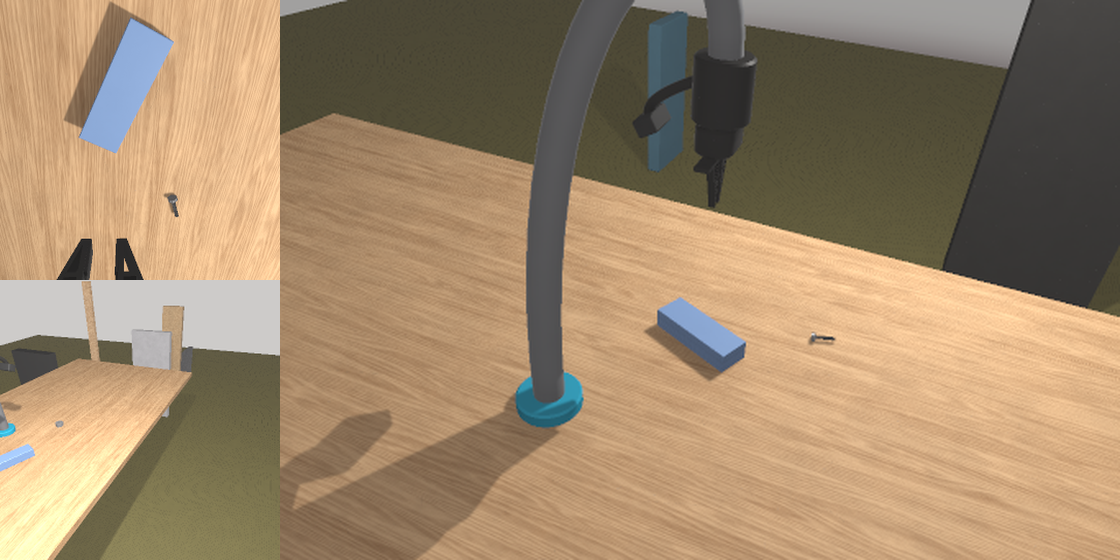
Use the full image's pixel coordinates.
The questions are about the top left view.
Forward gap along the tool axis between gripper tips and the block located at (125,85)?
About 0.214 m.
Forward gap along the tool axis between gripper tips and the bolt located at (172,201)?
About 0.232 m.
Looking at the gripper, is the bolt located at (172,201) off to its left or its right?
Right.
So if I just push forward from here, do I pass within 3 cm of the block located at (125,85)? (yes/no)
Yes.
